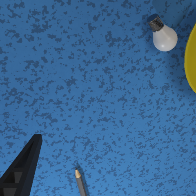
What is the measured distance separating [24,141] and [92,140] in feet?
0.343

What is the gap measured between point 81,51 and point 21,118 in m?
0.126

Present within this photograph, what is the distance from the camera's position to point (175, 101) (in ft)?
1.464

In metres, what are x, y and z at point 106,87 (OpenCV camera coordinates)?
(0.012, -0.016, 0.403)

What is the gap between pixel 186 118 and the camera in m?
0.470

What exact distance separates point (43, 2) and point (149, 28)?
14.2 cm

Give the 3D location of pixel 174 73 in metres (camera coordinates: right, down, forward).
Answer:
(0.116, -0.037, 0.420)

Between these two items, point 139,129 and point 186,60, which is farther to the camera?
point 139,129

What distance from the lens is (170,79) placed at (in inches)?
16.65

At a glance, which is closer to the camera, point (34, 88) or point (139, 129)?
point (34, 88)

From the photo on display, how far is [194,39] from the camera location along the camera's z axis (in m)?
0.388

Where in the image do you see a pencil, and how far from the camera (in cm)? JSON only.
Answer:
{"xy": [80, 183], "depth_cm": 46.9}

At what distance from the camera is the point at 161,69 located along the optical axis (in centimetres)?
41.1

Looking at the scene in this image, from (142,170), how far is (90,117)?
160 mm

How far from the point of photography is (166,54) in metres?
0.401

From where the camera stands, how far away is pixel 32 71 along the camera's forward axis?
1.201ft

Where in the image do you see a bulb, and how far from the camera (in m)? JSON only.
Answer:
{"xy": [162, 34], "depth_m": 0.355}

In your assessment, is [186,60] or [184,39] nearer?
[186,60]

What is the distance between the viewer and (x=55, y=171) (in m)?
0.456
